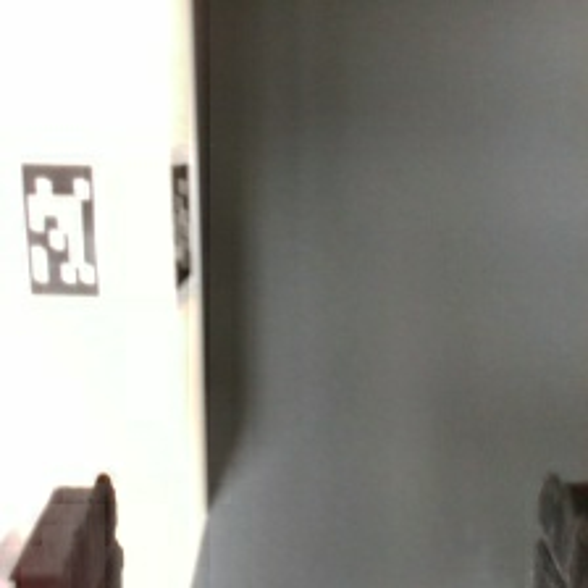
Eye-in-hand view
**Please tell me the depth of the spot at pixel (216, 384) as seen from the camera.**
Somewhere near 14.3 centimeters.

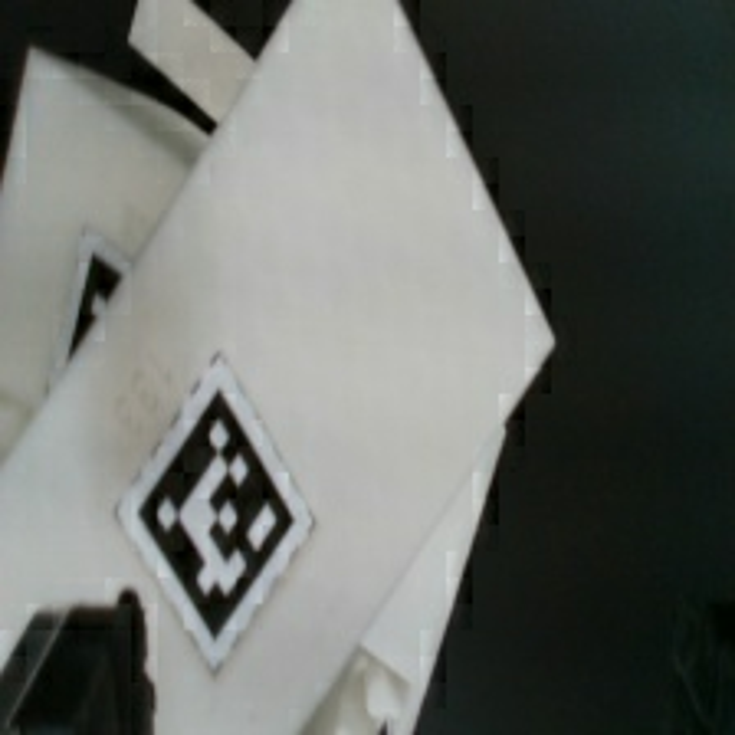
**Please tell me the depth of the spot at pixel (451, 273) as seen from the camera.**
Somewhere near 9.6 centimeters.

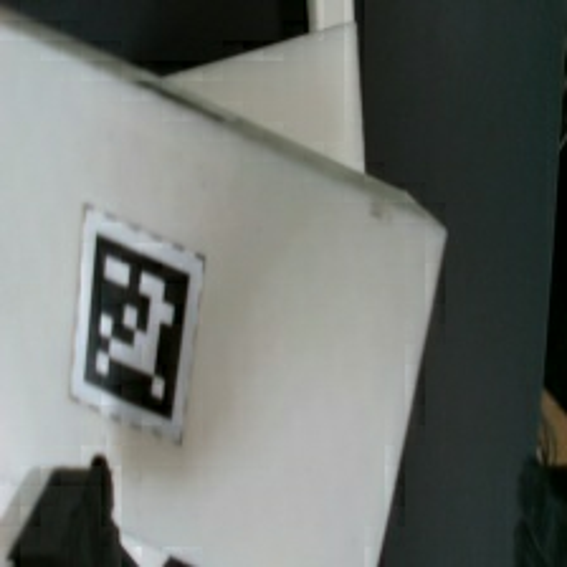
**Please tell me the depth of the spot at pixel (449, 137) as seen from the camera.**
Somewhere near 26.6 centimeters.

